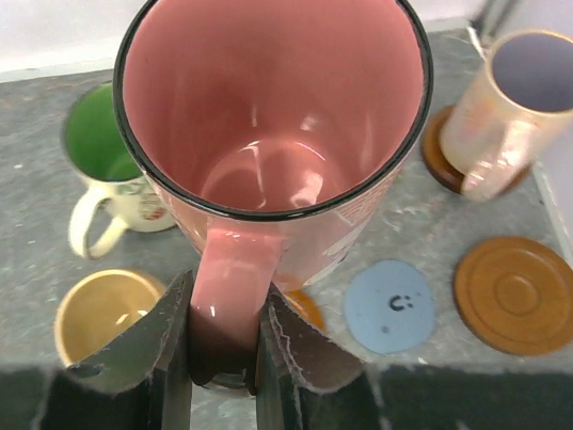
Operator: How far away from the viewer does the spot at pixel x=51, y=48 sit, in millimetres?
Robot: 534 mm
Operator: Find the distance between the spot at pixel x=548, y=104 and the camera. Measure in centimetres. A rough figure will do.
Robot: 43 cm
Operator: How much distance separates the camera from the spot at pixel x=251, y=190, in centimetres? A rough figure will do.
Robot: 17 cm
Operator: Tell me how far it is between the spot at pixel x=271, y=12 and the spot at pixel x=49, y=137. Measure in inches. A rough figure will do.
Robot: 18 in
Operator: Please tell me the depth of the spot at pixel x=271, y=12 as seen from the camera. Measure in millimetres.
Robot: 142 mm
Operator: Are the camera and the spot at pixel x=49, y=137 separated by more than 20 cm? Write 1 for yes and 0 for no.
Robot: 1
